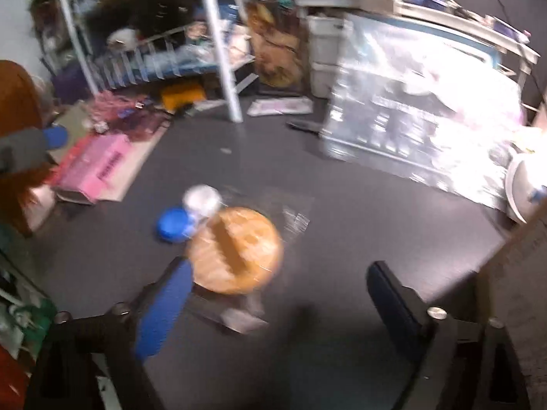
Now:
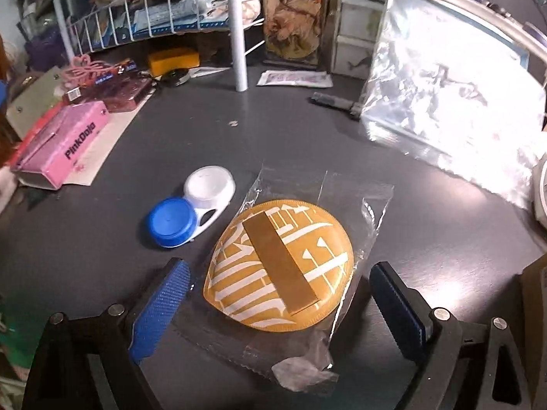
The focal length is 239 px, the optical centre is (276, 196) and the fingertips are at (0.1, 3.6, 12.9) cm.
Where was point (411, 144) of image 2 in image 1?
[370, 157]
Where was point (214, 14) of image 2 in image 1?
[207, 58]
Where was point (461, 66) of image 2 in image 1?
[421, 78]
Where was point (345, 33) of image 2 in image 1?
[319, 61]
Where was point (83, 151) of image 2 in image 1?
[113, 174]
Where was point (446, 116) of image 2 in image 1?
[406, 128]
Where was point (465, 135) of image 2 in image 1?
[426, 143]
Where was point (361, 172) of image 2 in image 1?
[322, 185]
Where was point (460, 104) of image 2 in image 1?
[420, 115]
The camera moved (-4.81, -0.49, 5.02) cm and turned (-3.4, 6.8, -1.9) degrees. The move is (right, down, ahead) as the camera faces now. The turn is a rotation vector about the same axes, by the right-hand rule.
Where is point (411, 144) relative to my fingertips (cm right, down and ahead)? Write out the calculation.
In image 1: (370, 157)
Lens distortion: too large to triangulate
Estimated depth: about 17.9 cm
Right of the camera: about 11.6 cm
Down from the camera: about -4.5 cm
Offset = (right, down, depth) - fingertips = (11.6, -4.5, 17.9) - (0.1, 3.6, 12.9) = (11.5, -8.1, 5.0) cm
Between the fingers? no
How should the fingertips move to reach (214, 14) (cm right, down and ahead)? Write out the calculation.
In image 1: (207, 58)
Lens distortion: too large to triangulate
Estimated depth: about 19.7 cm
Right of the camera: about -6.8 cm
Down from the camera: about -19.9 cm
Offset = (right, down, depth) - fingertips = (-6.8, -19.9, 19.7) - (0.1, 3.6, 12.9) = (-6.9, -23.5, 6.8) cm
Between the fingers? no
